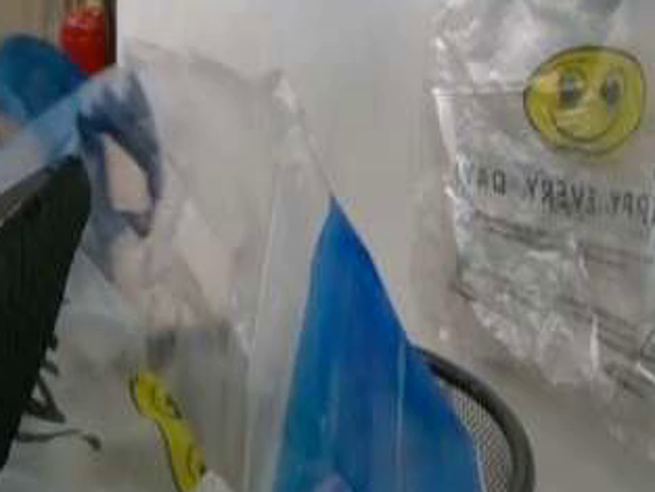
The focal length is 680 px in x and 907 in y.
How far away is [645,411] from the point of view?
43.3 cm

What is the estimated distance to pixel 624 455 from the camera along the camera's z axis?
22.21 inches

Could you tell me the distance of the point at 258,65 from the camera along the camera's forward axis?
0.826 metres

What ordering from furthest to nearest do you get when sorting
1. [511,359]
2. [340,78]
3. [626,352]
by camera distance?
[340,78], [511,359], [626,352]

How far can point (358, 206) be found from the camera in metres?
0.734

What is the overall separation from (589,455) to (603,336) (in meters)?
0.146

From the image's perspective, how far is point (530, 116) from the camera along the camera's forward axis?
1.793ft

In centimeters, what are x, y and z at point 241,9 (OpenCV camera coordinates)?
(-10.9, -22.3, 84.0)

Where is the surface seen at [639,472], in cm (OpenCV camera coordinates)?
(24.5, 13.2, 55.7)

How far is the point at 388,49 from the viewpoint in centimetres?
68.9

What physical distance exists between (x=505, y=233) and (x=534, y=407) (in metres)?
0.132

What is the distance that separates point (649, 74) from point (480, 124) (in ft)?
0.490

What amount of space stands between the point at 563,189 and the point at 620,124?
0.058m

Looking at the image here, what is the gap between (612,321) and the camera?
1.530 ft

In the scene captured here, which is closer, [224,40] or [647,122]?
[647,122]

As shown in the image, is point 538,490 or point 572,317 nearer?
point 572,317

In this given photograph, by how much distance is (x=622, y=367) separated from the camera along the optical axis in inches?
17.77
